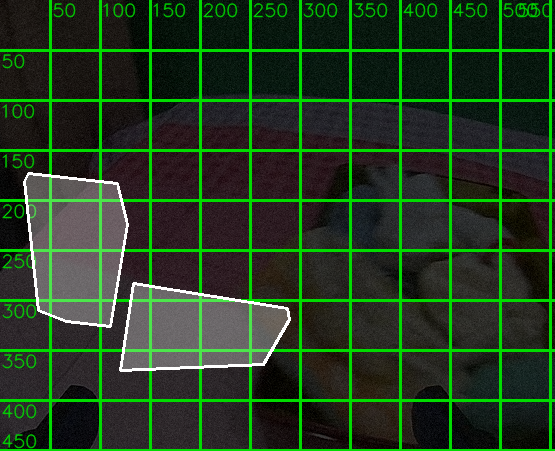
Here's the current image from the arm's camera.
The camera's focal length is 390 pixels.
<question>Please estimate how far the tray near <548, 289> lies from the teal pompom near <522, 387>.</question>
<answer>10.6 centimeters</answer>
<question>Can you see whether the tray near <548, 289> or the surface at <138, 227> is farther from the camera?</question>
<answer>the surface at <138, 227></answer>
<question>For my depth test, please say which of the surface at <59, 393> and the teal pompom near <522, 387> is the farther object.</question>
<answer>the surface at <59, 393></answer>
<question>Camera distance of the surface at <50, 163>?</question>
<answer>54.9 centimeters</answer>
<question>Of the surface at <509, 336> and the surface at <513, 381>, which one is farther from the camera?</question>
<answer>the surface at <509, 336></answer>
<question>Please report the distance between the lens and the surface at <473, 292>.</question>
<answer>19.9 centimeters</answer>
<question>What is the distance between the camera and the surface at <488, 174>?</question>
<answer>41.1 centimeters</answer>
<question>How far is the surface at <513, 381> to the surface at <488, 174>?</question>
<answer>32.8 centimeters</answer>
